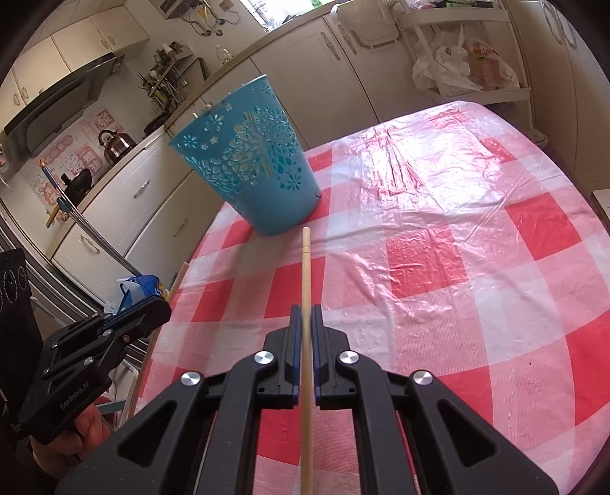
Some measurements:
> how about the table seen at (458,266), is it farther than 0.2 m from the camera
No.
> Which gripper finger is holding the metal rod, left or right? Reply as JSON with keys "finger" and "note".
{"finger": null, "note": "The stick between the fingers looks wooden, not metal, and it sits between both of them."}
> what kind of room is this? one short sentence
It looks like a kitchen.
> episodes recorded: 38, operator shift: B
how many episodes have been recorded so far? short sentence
38 episodes have been recorded so far.
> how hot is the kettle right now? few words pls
Can't tell from a photo.
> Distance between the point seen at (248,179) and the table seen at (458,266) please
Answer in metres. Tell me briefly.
0.196 m or so.
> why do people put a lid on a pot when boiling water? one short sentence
A lid traps heat, so the water boils faster.
